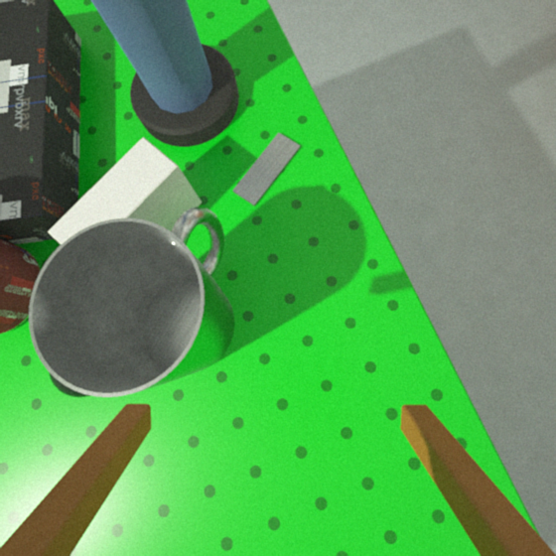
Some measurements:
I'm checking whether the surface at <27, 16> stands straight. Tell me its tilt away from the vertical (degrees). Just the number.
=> 90
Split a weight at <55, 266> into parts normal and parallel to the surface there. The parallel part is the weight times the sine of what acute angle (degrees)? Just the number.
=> 88
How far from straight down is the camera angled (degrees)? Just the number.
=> 13
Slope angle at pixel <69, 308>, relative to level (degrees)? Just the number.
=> 87
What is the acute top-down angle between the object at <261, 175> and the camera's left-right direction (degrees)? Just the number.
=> 54
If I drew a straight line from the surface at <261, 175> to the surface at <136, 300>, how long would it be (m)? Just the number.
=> 0.138
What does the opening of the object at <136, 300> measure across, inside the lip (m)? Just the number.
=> 0.081
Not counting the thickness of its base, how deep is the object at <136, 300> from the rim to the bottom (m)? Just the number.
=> 0.108
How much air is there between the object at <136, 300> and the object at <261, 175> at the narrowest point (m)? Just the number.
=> 0.052
